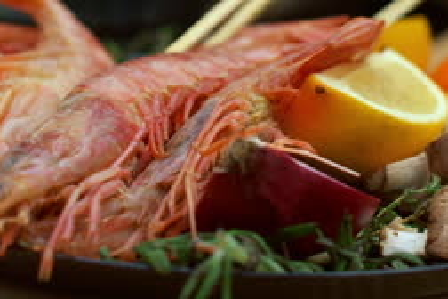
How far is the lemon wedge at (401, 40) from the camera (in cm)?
89.2
